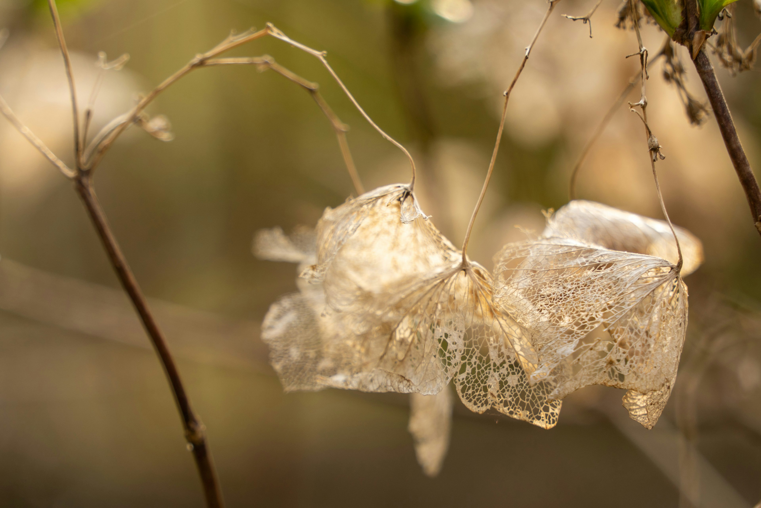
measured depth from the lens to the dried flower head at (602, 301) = 6.2 cm.
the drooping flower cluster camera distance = 7.0 cm.
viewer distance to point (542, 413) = 6.6 cm.
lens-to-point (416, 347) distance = 7.2 cm.
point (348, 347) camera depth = 7.9 cm.
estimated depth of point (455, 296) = 7.2 cm.
